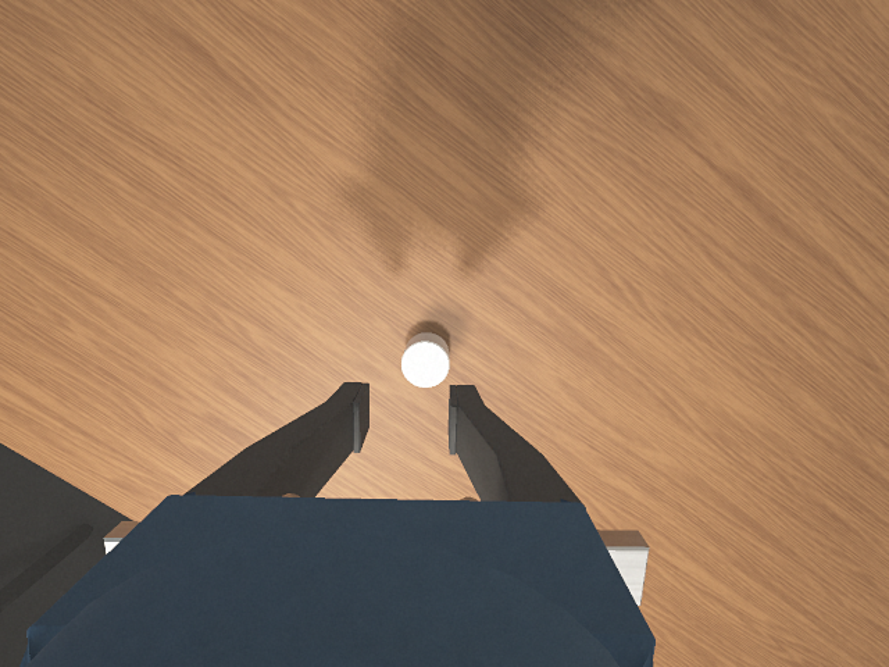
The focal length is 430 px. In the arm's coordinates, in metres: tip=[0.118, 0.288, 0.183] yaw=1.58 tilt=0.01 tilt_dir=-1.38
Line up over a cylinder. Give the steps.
Cylinder: pixel (425, 360)
Where the gripper would land: (424, 331)
Error right in the picture ≈ 0.003 m
Error up in the picture ≈ -0.013 m
Picture right, in the arm's axes = (cos(yaw), sin(yaw)) = (cos(1.58), sin(1.58)) = (-0.009, 1.000)
Picture up, in the arm's axes = (-sin(yaw), cos(yaw)) = (-1.000, -0.009)
Move = error right * picture right + error up * picture up = 0.003 * (-0.009, 1.000) + (-0.013) * (-1.000, -0.009) = (0.013, 0.003) m
Target = tip + move = (0.118, 0.288) + (0.013, 0.003) = (0.131, 0.291) m
Distance to move = sqrt(0.013^2 + 0.003^2) = 0.013 m
Lined up already (within 0.02 m)? 0.013 < 0.02, so yes
